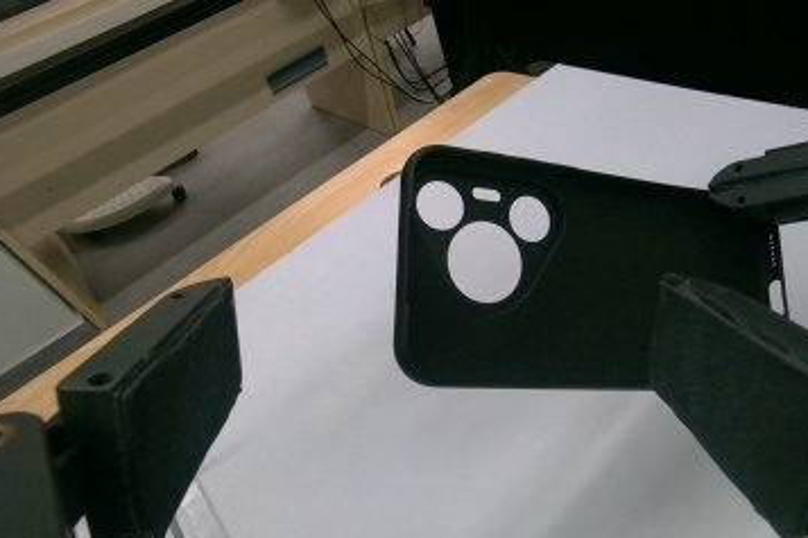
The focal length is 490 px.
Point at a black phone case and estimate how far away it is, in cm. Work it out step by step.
Pixel: (557, 335)
Edges: (585, 388), (593, 171)
Size in the image = √((593 - 585)² + (388 - 171)²) = 217 px
Actual size ≈ 7.8 cm
Depth = focal length × actual size / size in the image = 490 × 7.8 / 217 = 17.6 cm
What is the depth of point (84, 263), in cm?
174.9
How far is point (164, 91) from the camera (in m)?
1.283
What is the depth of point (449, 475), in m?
0.284
